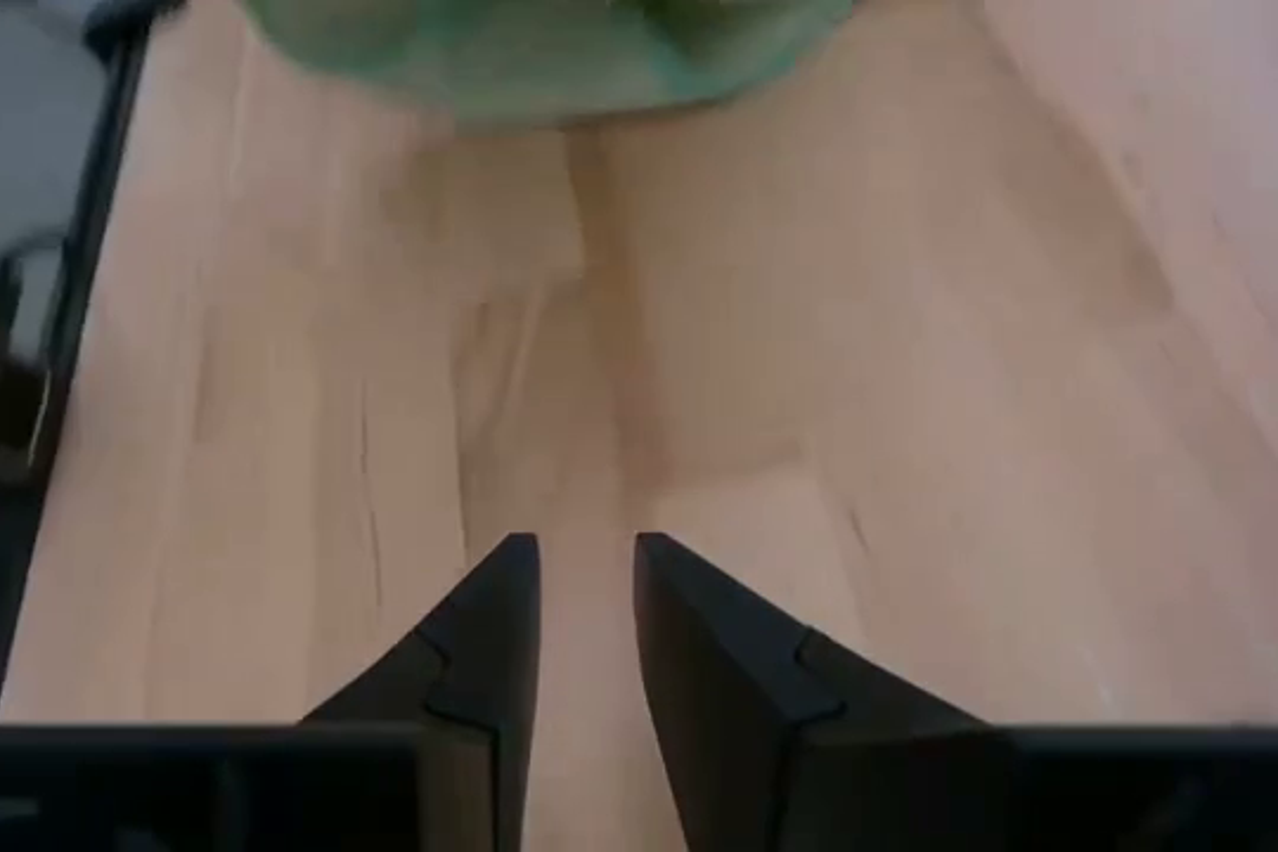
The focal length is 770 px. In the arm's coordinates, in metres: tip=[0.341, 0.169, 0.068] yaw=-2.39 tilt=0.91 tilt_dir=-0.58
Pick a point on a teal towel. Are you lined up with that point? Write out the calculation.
Teal towel: at (689, 48)
Going straight down, the gripper lands at: (674, 672)
Error right in the picture ~ 0.025 m
Error up in the picture ~ 0.193 m
Picture right, in the arm's axes = (cos(yaw), sin(yaw)) = (cos(-2.39), sin(-2.39)) = (-0.731, -0.683)
Picture up, in the arm's axes = (-sin(yaw), cos(yaw)) = (0.683, -0.731)
Move = error right * picture right + error up * picture up = 0.025 * (-0.731, -0.683) + 0.193 * (0.683, -0.731) = (0.114, -0.158) m
New position = tip + move = (0.341, 0.169) + (0.114, -0.158) = (0.455, 0.011) m
Distance to move = sqrt(0.114**2 + (-0.158)**2) = 0.195 m
Lined up (within 0.02 m)? 0.195 >= 0.02, so no
